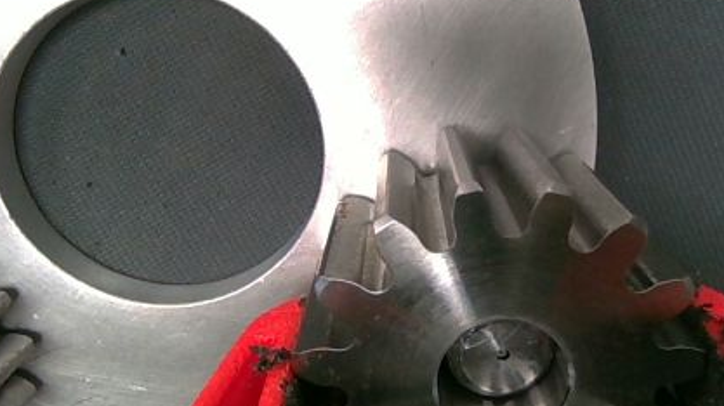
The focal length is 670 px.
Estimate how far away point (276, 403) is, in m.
0.072
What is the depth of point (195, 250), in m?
0.111
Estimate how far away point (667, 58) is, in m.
0.113
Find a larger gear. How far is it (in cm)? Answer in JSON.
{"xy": [499, 382], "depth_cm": 8.2}
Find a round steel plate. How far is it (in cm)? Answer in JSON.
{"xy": [443, 18], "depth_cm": 10.1}
